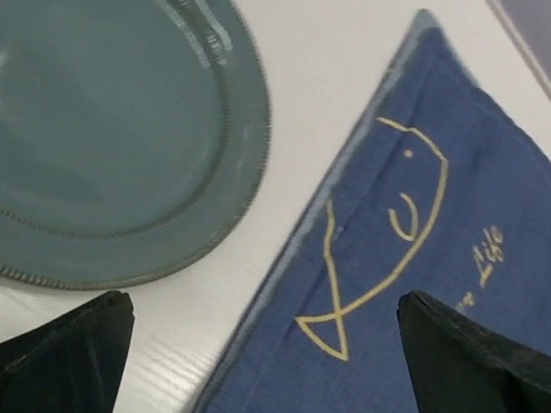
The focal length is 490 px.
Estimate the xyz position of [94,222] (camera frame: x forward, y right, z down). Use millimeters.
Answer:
(261, -96, 9)

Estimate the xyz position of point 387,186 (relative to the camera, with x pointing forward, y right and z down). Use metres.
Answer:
(0.380, 0.086, -0.015)

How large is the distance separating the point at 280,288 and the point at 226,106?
119 mm

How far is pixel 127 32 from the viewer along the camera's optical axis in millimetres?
289

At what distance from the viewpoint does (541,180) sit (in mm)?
487

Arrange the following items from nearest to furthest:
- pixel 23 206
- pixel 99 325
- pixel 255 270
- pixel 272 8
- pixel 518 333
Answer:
pixel 99 325 < pixel 23 206 < pixel 255 270 < pixel 272 8 < pixel 518 333

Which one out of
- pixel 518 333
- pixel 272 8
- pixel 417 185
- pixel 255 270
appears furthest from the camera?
pixel 518 333

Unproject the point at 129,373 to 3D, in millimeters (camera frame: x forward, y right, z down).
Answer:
(257, -78, 89)

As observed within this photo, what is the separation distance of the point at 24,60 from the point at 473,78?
0.399 metres

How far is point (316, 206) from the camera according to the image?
346 mm

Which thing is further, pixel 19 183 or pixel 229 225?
pixel 229 225

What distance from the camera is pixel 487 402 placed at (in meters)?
0.085

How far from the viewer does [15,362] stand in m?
0.090

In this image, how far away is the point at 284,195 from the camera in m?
0.336

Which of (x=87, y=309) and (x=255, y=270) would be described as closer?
(x=87, y=309)

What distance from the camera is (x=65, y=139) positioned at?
10.33 inches

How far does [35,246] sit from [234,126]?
0.134 metres

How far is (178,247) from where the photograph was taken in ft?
0.894

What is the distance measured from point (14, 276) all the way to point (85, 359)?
143mm

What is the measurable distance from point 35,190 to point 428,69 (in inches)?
13.36

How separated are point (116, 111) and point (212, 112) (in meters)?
0.058

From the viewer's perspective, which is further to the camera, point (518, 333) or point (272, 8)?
point (518, 333)

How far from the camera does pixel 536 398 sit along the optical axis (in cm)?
6.9
